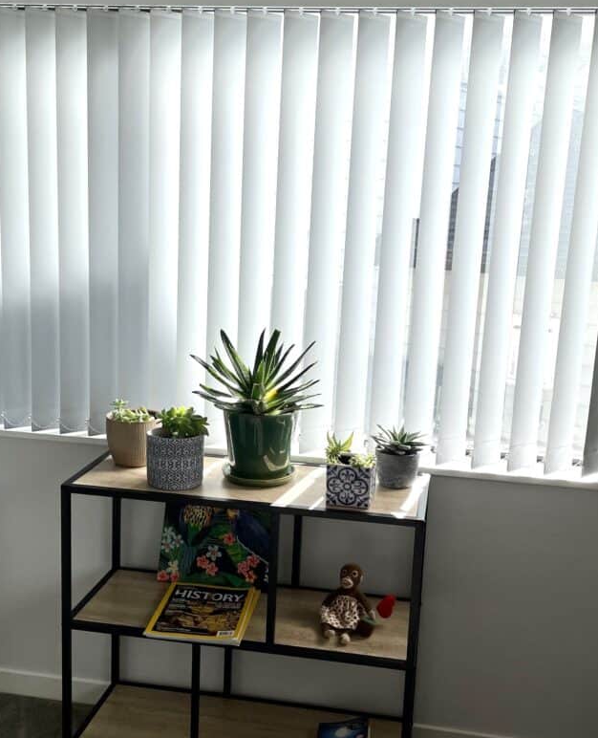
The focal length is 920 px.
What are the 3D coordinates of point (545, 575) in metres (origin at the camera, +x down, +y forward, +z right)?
(0.53, 2.35, 0.63)

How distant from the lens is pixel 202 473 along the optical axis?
2157 millimetres

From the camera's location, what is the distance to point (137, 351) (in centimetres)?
243

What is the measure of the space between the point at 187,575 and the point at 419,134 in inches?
49.9

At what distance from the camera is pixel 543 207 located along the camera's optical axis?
2.21 metres

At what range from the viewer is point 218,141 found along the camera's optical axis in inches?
90.8

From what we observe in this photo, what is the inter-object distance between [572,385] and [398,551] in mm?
612

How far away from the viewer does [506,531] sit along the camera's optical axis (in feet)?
7.69

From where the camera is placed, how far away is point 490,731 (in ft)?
8.03

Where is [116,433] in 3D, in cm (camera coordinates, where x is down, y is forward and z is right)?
(16, 225, -45)

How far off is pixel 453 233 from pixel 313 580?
3.20ft

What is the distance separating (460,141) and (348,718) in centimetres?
151

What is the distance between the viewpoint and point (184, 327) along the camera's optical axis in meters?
2.40

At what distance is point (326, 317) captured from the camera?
7.66 ft

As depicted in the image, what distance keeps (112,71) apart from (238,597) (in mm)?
1359

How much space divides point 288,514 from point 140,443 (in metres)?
0.41

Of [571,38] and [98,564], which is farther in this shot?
[98,564]

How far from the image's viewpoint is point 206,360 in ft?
7.95

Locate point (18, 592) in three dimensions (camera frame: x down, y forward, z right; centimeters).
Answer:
(64, 260, -80)
